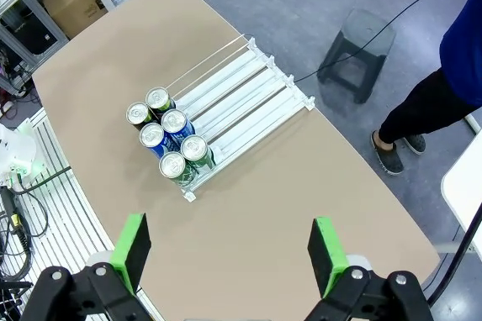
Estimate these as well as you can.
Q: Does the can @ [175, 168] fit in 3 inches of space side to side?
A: yes
